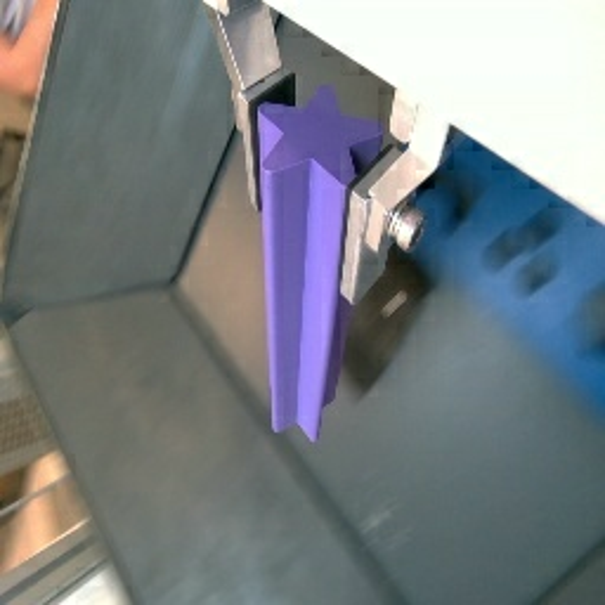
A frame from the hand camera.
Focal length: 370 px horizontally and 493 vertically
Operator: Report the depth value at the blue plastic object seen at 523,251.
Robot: 28.3 centimetres
